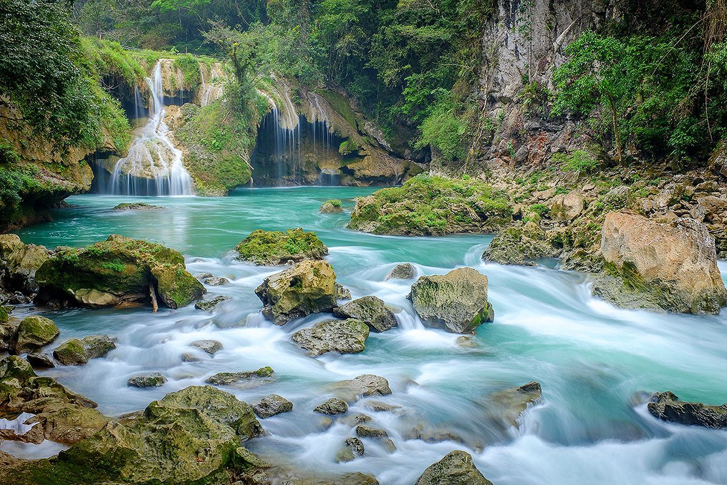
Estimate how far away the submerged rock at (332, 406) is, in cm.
526.6
